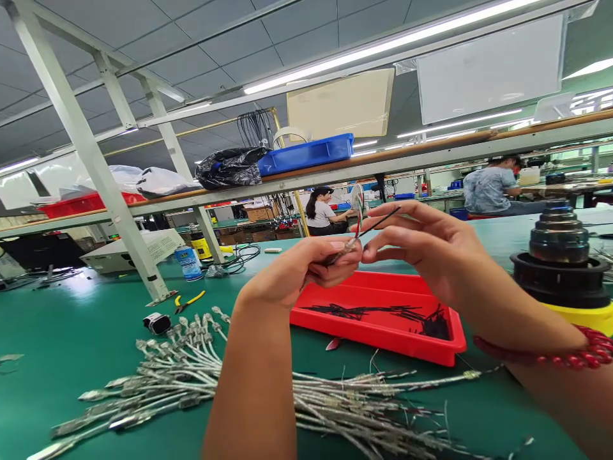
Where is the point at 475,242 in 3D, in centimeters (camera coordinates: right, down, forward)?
(12.4, 1.2, 15.5)

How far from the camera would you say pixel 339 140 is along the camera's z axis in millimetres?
437

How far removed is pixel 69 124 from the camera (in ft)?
1.673

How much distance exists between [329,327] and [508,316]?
0.939ft

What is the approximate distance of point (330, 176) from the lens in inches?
19.12

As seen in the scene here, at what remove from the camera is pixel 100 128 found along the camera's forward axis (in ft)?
8.141

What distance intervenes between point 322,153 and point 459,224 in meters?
0.374

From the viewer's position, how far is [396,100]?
8.505 feet

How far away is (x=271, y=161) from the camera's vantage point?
0.470 meters

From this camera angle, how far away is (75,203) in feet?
2.278

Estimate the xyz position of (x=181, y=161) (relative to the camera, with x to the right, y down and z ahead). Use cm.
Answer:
(-60.2, -43.4, 91.5)

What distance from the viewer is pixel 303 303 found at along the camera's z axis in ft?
1.694

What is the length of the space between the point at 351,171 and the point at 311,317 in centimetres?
42.5

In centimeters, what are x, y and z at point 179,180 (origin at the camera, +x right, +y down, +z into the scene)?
(-39.9, -20.6, 60.1)

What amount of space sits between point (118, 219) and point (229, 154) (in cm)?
46.9

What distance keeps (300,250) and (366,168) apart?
1.347 feet

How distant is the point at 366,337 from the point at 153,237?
1.566m

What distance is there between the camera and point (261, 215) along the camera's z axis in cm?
377.6
